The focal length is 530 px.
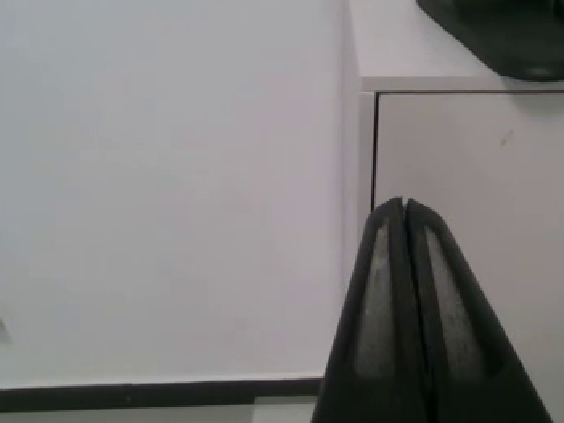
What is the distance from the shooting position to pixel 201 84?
0.67 meters

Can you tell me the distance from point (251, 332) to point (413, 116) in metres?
0.67

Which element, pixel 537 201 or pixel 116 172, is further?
pixel 116 172

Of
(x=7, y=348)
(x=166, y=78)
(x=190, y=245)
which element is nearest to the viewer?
(x=166, y=78)

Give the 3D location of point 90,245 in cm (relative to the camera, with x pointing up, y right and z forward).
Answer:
(-5.2, -28.1, 82.6)

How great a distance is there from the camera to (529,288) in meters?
0.44

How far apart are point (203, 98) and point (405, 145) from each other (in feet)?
1.27

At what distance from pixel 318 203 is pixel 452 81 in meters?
0.44

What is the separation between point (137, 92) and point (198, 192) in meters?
0.15

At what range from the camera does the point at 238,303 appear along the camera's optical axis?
891 millimetres

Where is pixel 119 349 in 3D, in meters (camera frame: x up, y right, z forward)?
(-0.248, -0.286, 0.971)

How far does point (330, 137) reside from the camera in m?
0.70

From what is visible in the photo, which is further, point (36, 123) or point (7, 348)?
point (7, 348)

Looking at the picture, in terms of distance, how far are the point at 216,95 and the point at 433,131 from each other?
15.27 inches

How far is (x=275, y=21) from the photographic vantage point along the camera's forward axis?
0.62 meters

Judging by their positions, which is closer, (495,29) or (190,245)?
(495,29)

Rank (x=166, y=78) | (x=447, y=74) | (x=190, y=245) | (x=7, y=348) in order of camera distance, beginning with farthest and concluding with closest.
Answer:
(x=7, y=348) > (x=190, y=245) > (x=166, y=78) > (x=447, y=74)

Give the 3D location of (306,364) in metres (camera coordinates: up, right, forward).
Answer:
(-0.291, 0.045, 0.989)

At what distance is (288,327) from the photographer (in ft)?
3.04

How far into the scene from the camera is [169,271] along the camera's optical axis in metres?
0.85

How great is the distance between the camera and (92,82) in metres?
0.68

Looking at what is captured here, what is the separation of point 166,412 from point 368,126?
882mm

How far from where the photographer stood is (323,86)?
0.66 metres
